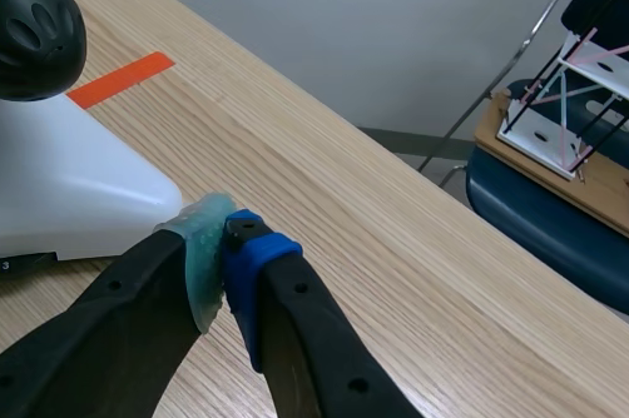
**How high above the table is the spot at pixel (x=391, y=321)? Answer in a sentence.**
Its height is 0.0 cm.

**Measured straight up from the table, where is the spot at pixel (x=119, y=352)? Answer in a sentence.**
It's 16.6 cm up.

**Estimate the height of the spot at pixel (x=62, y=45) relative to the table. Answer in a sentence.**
Its height is 13.3 cm.

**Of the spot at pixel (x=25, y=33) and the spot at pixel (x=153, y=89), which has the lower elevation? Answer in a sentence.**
It's the spot at pixel (x=153, y=89).

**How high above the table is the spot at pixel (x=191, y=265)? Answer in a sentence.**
It's 15.2 cm up.

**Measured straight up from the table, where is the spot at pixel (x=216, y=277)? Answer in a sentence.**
It's 14.1 cm up.

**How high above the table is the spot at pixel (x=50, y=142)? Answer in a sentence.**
Its height is 5.7 cm.

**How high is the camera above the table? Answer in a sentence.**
It's 25.0 cm up.

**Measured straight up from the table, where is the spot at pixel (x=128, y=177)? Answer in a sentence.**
It's 4.8 cm up.

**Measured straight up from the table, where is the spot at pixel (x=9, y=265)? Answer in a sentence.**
Its height is 2.2 cm.

